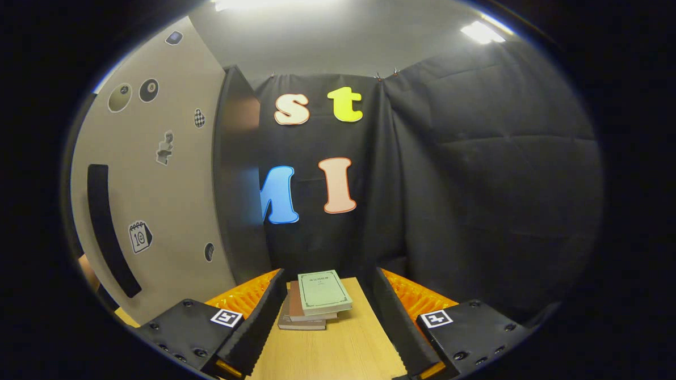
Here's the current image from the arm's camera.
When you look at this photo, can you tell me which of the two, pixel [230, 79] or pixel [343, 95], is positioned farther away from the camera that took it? Of pixel [230, 79] and pixel [343, 95], the one with the larger depth is pixel [343, 95].
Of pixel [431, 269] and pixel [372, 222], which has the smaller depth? Pixel [431, 269] and pixel [372, 222] differ in depth, and the closer of them is pixel [431, 269].
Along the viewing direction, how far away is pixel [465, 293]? Pixel [465, 293] is at a depth of 47.0 centimetres.
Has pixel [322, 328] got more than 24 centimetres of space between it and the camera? yes
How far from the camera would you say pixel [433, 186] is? Measured from the camera, pixel [433, 186] is 64.9 centimetres away.
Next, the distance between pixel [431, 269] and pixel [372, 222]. Between pixel [431, 269] and pixel [372, 222], the distance is 39.4 centimetres.
